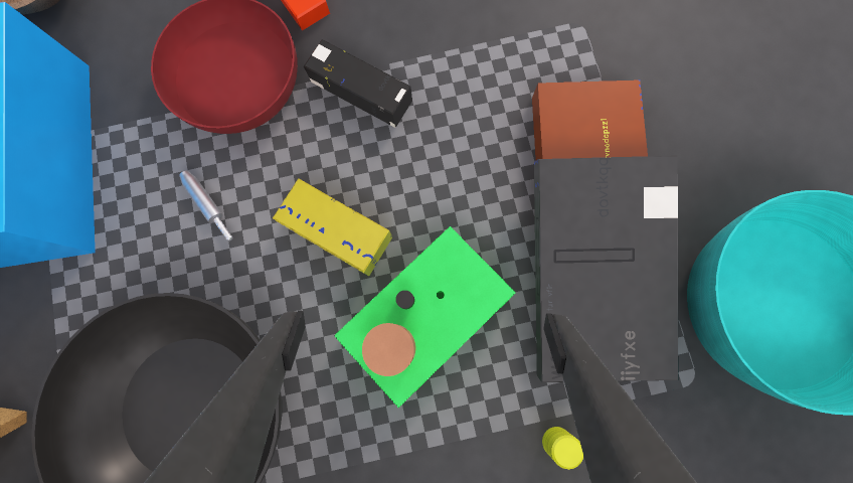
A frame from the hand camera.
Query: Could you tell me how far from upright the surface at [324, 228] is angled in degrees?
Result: 90
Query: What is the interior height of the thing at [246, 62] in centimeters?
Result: 2.0
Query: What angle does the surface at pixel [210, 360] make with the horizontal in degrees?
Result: 0
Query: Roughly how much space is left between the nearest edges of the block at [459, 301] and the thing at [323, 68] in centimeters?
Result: 8.2
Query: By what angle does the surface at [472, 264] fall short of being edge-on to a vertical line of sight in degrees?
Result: 90
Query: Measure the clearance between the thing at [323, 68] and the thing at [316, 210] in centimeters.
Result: 6.6
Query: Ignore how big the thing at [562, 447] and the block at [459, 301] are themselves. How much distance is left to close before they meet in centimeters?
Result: 7.2
